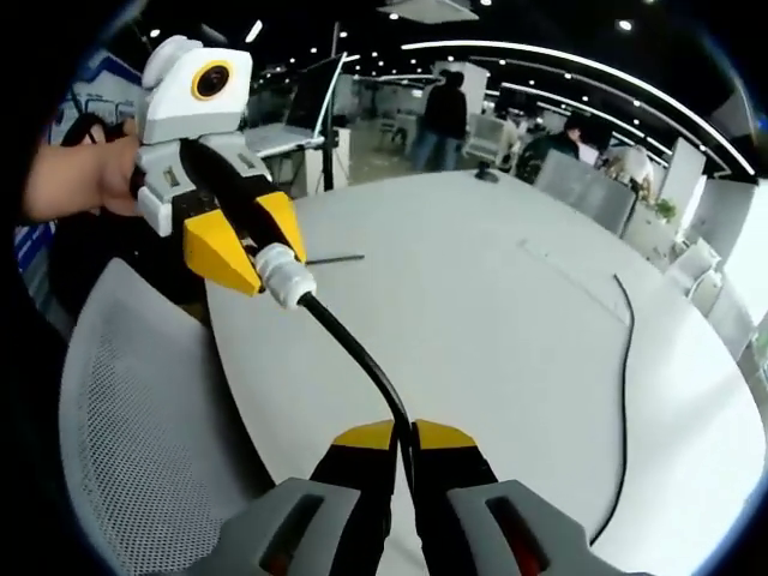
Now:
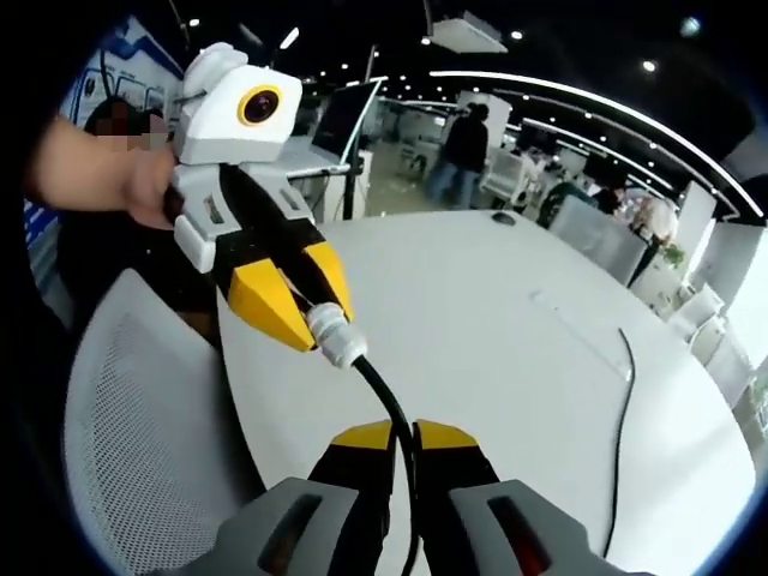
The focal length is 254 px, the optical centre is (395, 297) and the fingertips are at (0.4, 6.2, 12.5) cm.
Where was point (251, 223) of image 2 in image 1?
[207, 185]
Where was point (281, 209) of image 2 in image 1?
[237, 169]
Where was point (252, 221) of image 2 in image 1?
[208, 182]
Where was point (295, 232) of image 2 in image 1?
[250, 187]
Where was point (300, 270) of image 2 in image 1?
[252, 220]
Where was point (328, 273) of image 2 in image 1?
[278, 217]
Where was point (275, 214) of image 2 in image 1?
[231, 173]
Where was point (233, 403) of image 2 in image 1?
[227, 385]
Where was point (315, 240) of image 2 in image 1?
[267, 191]
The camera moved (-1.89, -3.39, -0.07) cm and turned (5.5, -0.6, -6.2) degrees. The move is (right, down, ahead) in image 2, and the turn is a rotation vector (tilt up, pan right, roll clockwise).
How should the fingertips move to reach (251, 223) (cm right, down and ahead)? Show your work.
Match in image 1: (207, 185)
Lens distortion: too large to triangulate
Estimated depth ≈ 13.7 cm
Right of the camera ≈ -9.1 cm
Down from the camera ≈ -4.7 cm
From the fingertips = (right, down, depth) - fingertips = (-9.1, -4.7, 13.7) - (0.4, 6.2, 12.5) = (-9.5, -10.9, 1.2) cm
Is that point where the fingertips would close? no
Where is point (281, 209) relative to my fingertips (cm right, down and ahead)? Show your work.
Match in image 1: (237, 169)
Lens distortion: too large to triangulate
Estimated depth ≈ 13.7 cm
Right of the camera ≈ -6.9 cm
Down from the camera ≈ -5.4 cm
From the fingertips = (right, down, depth) - fingertips = (-6.9, -5.4, 13.7) - (0.4, 6.2, 12.5) = (-7.3, -11.6, 1.2) cm
Is that point where the fingertips would close? no
